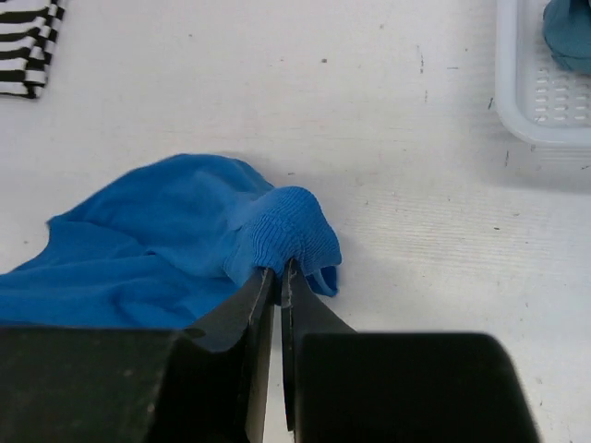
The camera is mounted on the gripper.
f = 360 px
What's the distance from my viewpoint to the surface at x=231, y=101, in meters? 0.47
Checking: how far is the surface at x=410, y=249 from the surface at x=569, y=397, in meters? 0.18
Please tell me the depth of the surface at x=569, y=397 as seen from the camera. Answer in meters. 0.31
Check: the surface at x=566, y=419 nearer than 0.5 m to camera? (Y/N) Y
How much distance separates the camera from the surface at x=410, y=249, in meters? 0.37
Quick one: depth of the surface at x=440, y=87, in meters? 0.38
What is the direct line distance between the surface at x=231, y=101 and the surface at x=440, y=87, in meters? 0.25
